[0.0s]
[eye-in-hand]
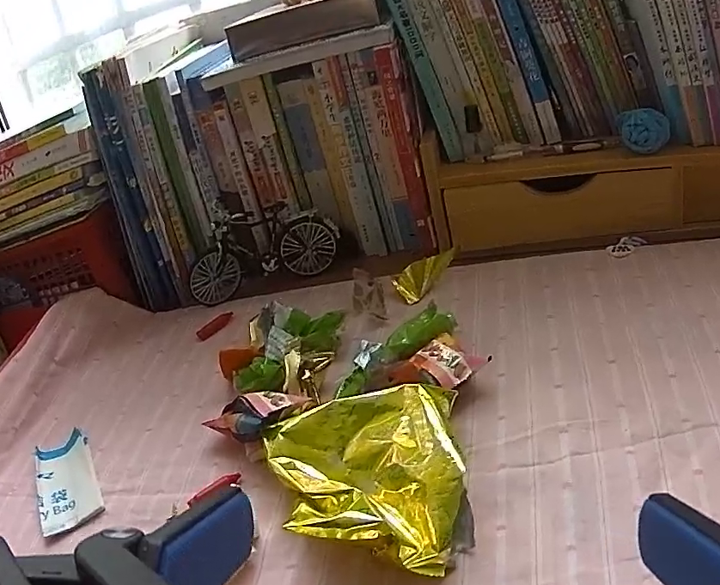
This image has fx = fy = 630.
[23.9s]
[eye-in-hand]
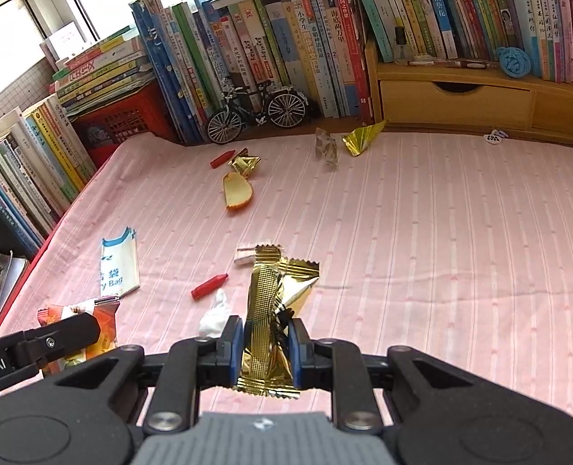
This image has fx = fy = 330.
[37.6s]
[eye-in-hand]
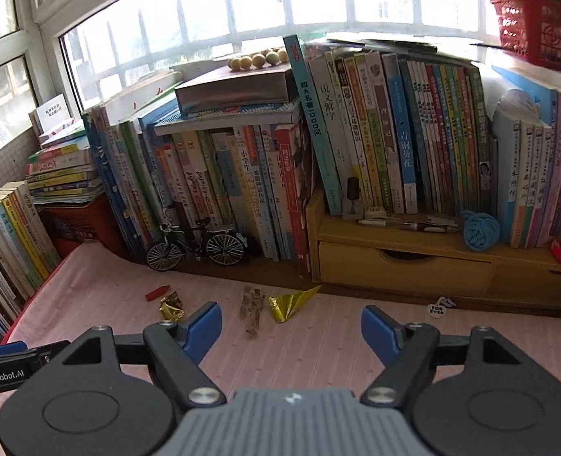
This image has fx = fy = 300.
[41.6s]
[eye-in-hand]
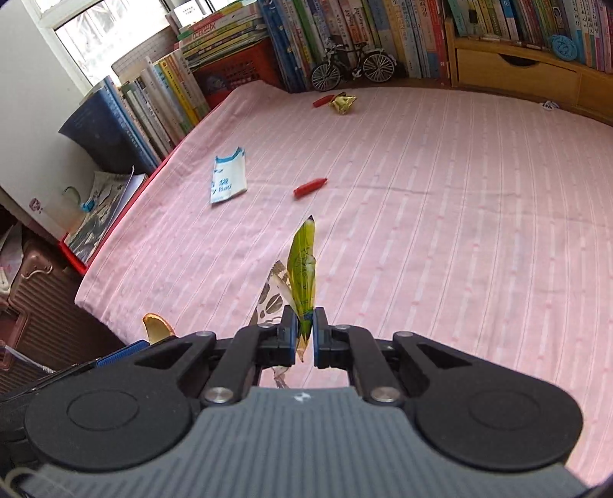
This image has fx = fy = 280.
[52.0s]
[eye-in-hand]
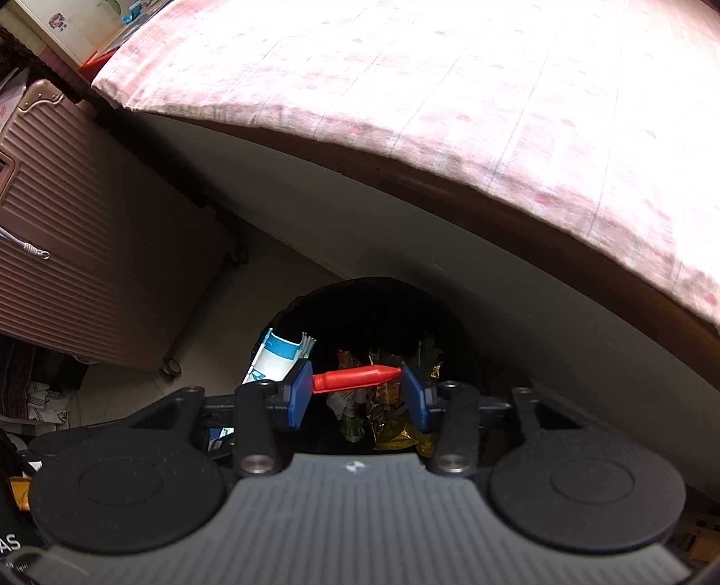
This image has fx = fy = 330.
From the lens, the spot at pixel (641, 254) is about 3.7 inches away.
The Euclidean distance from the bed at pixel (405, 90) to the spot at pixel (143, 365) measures 37.9 inches.
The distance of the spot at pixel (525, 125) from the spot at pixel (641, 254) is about 2.9 inches.
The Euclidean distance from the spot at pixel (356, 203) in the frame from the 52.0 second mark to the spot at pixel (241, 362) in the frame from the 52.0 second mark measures 26.8 inches.
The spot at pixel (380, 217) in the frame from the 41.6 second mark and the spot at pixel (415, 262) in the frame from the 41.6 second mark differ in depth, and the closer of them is the spot at pixel (415, 262) in the frame from the 41.6 second mark.
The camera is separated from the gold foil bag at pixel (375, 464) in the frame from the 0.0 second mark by 16.3 inches.
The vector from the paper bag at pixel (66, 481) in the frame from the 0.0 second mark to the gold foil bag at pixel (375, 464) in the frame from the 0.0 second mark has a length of 11.6 inches.
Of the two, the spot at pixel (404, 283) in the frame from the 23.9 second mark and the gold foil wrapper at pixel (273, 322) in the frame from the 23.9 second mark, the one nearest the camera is the gold foil wrapper at pixel (273, 322) in the frame from the 23.9 second mark.
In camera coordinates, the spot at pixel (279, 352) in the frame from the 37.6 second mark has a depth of 14.4 inches.
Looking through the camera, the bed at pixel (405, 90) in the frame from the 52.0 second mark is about 5.7 inches away.
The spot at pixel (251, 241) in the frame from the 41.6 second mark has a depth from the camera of 13.9 inches.
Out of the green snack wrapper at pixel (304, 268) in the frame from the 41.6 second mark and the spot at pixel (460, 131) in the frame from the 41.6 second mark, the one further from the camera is the spot at pixel (460, 131) in the frame from the 41.6 second mark.
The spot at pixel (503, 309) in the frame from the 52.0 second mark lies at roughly 13.6 inches from the camera.
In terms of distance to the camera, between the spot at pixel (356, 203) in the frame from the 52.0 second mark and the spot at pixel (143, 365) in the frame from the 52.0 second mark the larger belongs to the spot at pixel (143, 365) in the frame from the 52.0 second mark.
